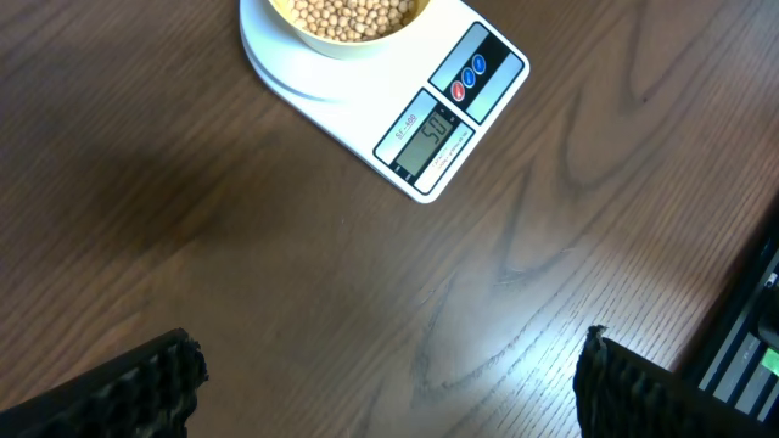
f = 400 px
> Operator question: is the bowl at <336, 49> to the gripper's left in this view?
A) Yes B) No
A
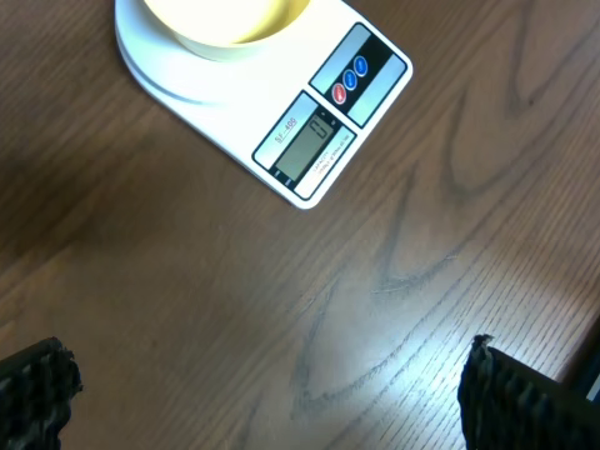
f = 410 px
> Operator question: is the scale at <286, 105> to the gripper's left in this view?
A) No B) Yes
A
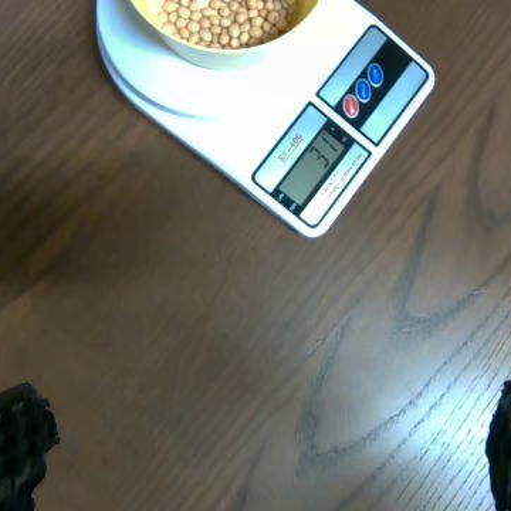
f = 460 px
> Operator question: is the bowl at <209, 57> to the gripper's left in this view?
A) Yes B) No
A
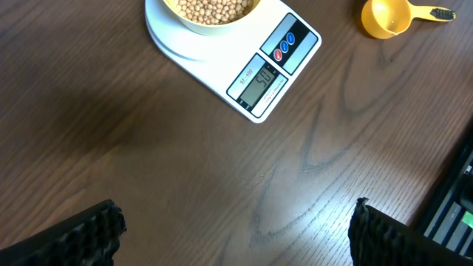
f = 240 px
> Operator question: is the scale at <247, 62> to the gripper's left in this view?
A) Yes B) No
B
